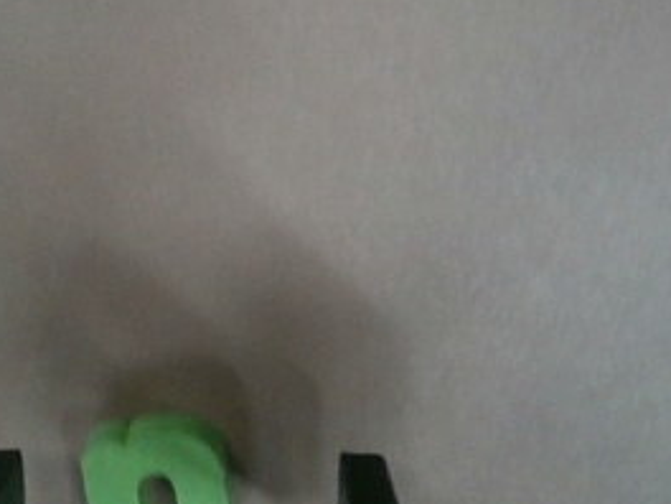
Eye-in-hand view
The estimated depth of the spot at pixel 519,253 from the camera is 16 centimetres.
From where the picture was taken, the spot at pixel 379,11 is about 15 centimetres away.
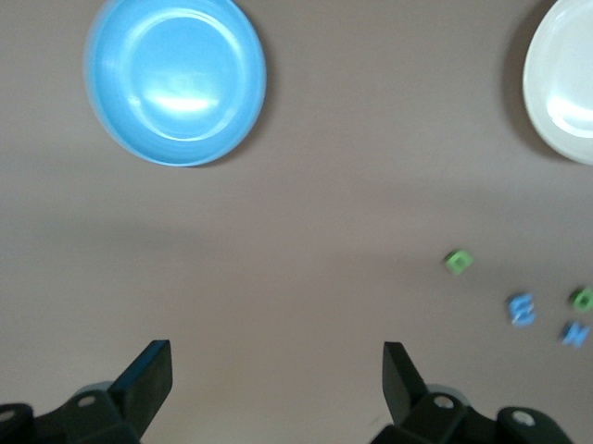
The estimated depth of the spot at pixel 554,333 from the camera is 47 centimetres.
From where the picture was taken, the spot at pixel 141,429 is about 13 centimetres away.
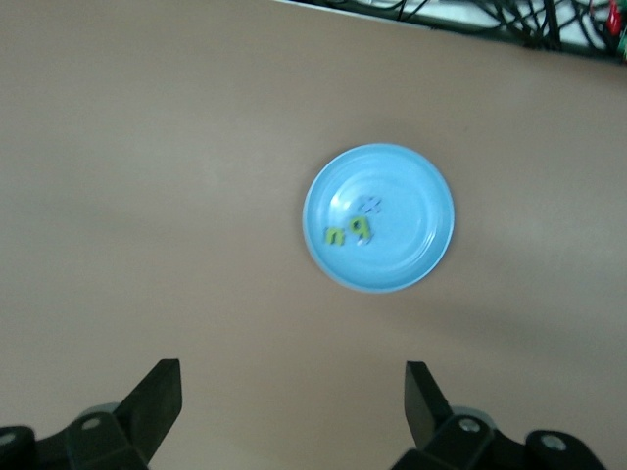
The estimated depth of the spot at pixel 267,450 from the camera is 58 centimetres.
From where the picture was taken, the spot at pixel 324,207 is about 53 centimetres away.
